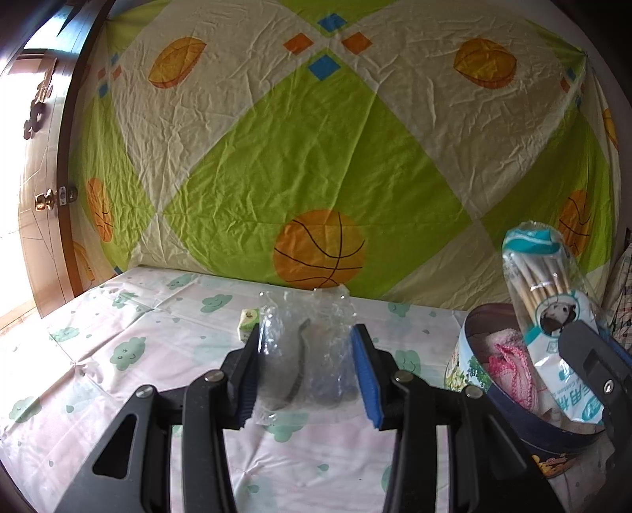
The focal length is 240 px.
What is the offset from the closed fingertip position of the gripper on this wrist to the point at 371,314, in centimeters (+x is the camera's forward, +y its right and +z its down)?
(24.4, 10.0, 3.7)

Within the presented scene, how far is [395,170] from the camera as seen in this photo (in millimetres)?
307

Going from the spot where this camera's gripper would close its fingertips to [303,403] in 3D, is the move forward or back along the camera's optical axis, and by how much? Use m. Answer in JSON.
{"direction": "back", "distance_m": 0.033}

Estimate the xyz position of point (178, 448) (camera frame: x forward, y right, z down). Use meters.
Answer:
(0.139, -0.110, 0.150)

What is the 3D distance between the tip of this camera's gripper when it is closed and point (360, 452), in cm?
12.8

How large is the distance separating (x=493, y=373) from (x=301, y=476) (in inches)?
7.62

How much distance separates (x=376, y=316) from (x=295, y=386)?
0.298 meters

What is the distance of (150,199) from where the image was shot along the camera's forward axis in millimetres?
393

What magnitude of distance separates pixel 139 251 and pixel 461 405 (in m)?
0.599

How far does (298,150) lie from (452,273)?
1.074 feet

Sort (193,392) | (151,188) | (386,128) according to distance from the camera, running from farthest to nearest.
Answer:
(151,188), (386,128), (193,392)

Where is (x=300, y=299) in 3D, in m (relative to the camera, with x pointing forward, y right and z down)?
(0.126, -0.004, 0.016)

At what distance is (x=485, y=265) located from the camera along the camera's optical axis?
1.168ft

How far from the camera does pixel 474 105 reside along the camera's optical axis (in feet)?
0.789

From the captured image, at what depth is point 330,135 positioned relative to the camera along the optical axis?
305 mm

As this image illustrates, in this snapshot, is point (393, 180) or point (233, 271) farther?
point (233, 271)

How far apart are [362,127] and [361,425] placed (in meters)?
0.362

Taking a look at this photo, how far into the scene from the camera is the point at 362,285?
1.339 ft

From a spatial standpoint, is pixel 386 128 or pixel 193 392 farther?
pixel 386 128

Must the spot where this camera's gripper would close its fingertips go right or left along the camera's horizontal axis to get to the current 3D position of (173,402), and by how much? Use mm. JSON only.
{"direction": "left", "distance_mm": 48}

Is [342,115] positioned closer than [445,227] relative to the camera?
Yes

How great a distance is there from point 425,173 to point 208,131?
1.144 ft

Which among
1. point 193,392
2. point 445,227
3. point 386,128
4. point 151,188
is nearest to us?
point 193,392

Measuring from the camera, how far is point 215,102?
1.010 feet

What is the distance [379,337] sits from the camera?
0.320 metres

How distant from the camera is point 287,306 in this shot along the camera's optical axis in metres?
0.121

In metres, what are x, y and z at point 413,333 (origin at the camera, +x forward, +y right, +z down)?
(0.327, 0.156, 0.095)
